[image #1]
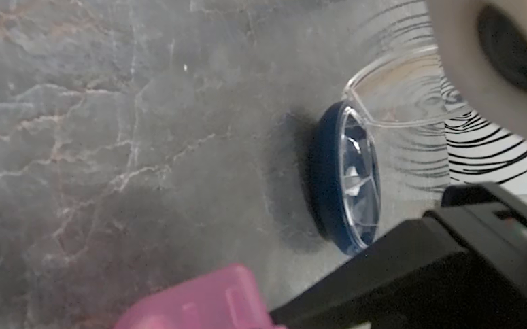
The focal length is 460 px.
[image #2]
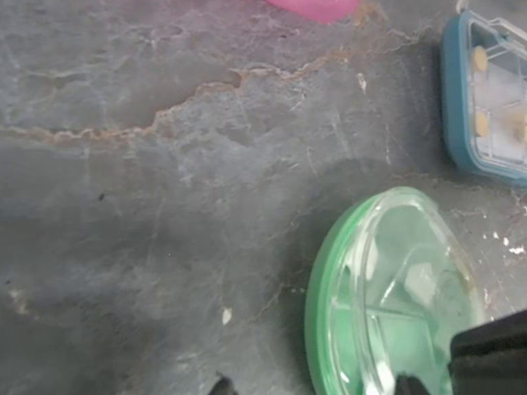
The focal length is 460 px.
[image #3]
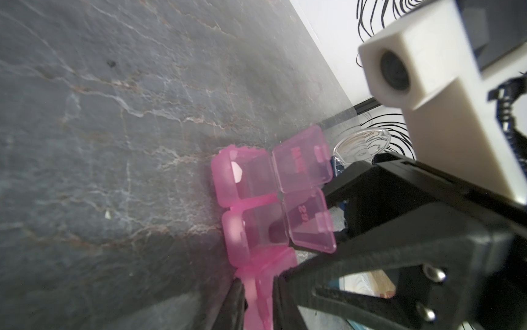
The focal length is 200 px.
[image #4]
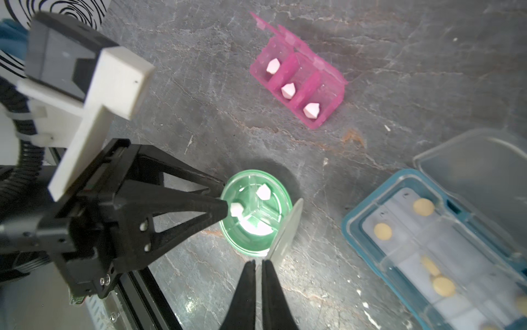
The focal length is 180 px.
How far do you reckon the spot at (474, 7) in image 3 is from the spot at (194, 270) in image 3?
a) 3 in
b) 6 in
b)

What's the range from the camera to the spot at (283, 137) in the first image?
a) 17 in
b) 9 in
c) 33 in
b)

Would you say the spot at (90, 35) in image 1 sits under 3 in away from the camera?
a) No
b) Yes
a)

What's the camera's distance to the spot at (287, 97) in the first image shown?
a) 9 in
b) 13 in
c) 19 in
a)

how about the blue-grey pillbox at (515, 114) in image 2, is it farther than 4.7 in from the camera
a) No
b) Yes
b)

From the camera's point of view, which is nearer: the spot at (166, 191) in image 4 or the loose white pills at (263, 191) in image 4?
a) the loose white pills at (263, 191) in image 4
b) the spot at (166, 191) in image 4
b)

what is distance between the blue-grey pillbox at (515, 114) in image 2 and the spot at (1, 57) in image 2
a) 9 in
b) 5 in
a)

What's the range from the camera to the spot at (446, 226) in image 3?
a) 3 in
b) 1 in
a)

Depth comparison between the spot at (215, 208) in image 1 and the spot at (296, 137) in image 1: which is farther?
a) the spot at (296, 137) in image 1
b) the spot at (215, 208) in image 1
a)

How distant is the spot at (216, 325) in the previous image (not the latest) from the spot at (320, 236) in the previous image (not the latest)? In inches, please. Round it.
2 in

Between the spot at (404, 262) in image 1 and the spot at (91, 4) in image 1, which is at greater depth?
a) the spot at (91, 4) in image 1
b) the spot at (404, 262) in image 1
b)

